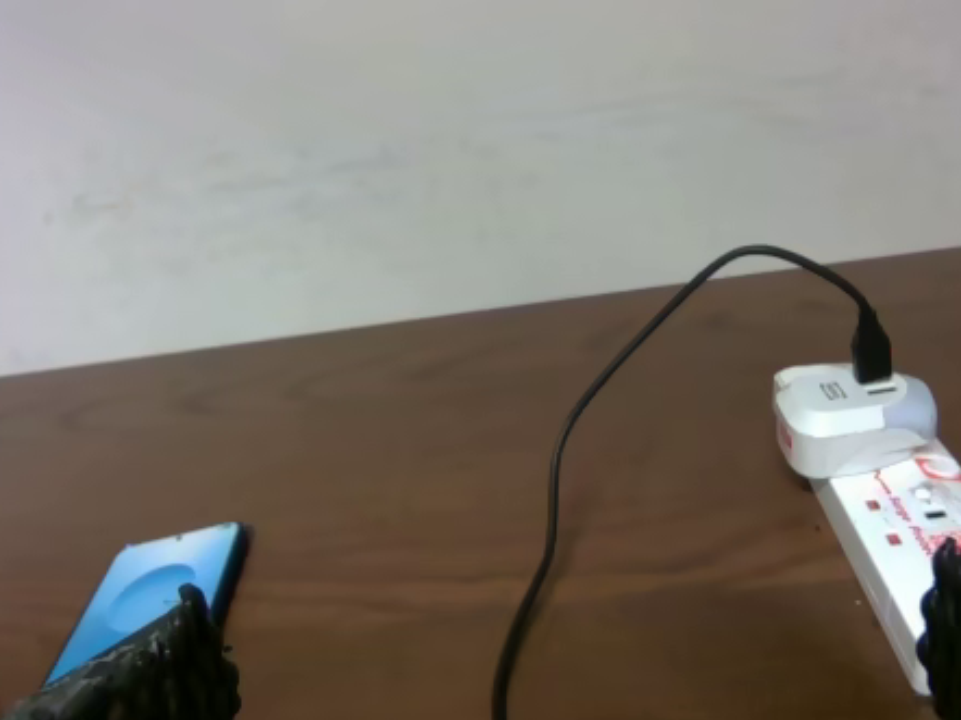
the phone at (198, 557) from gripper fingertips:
34.8cm
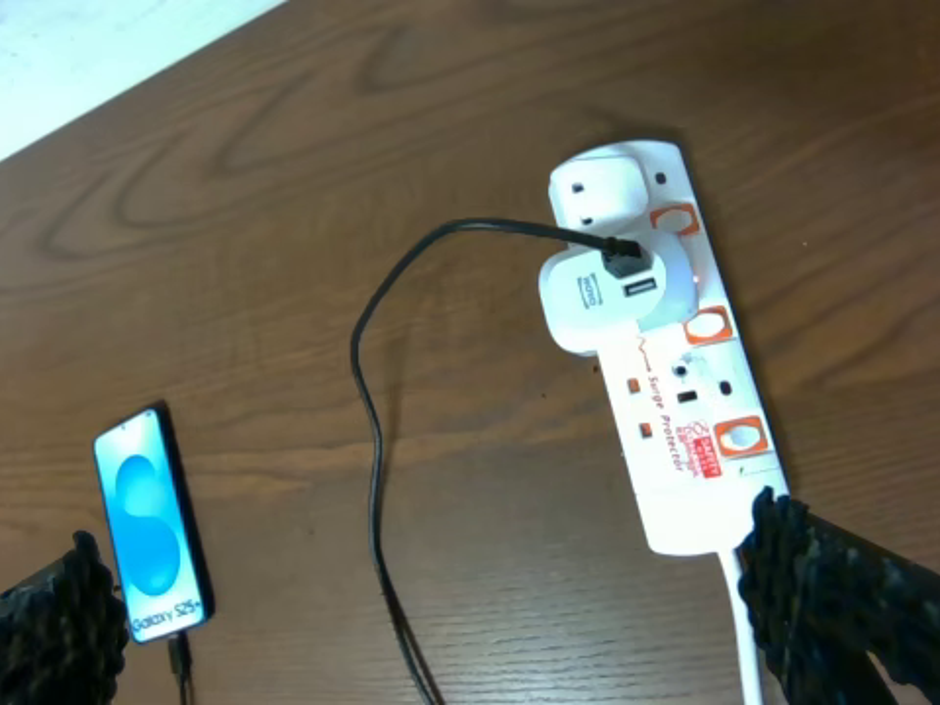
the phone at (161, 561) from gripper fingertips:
41.2cm
